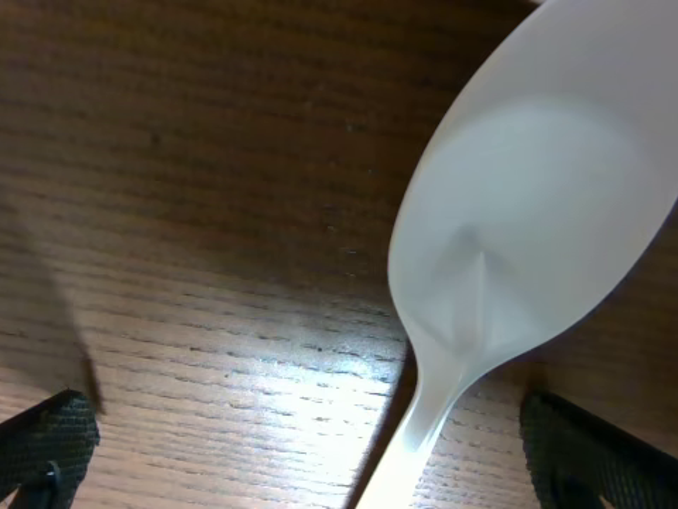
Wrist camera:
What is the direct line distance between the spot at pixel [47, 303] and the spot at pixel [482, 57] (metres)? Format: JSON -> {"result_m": 0.090}
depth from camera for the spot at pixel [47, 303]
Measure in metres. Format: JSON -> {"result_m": 0.086}
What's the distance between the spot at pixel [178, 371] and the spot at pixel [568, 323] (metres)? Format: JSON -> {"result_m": 0.075}
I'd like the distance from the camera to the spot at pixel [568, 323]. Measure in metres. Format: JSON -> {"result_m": 0.084}
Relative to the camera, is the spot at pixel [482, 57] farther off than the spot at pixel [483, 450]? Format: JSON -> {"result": false}
